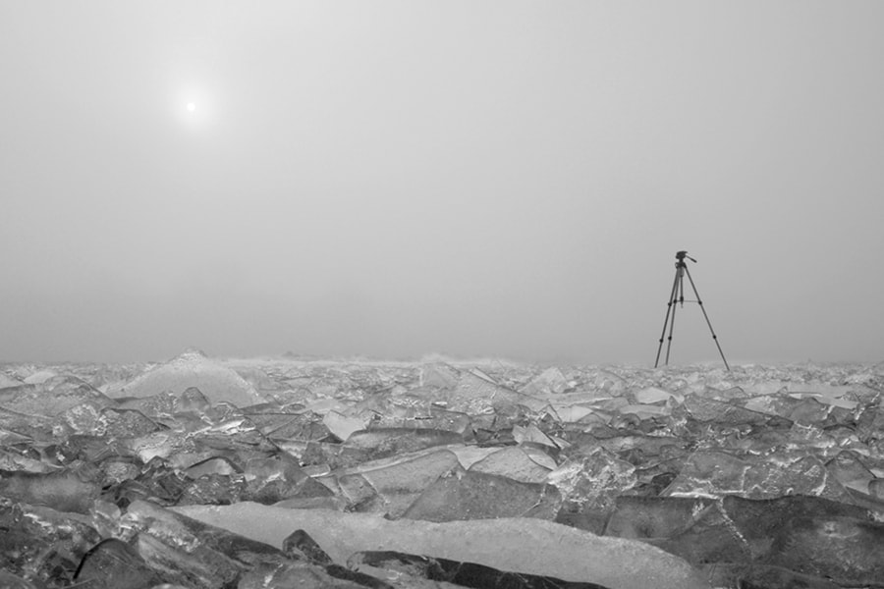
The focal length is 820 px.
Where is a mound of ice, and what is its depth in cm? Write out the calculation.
Position in the image: (189, 378)
Endpoints: (108, 392), (253, 388)
Apparent size = √((253 - 108)² + (392 - 388)²) = 145 px
Real size ≈ 88.0 cm
Depth = focal length · real size / apparent size = 820 · 88.0 / 145 = 497.7 cm
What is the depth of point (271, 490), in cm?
281.0
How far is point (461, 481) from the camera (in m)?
2.667
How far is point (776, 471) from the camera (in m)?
2.835
